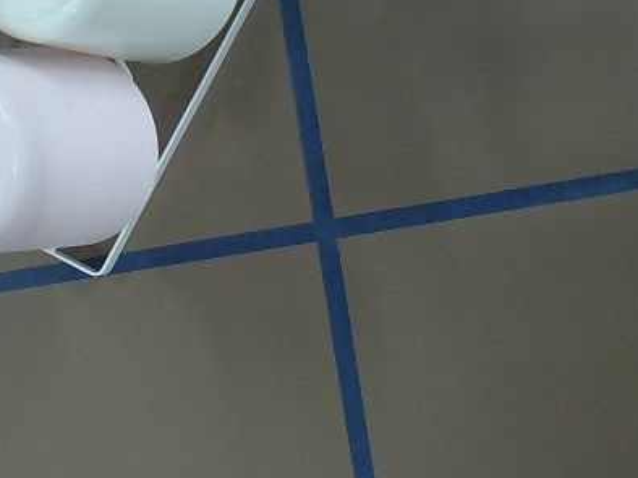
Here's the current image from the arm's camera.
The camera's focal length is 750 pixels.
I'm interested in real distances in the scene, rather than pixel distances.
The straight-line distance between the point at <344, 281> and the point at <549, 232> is 10.0 cm.
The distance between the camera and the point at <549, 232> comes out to 37.3 cm.
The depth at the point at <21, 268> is 36.2 cm.
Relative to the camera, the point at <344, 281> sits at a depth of 36.8 cm.
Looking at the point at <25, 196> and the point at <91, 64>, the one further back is the point at <91, 64>.
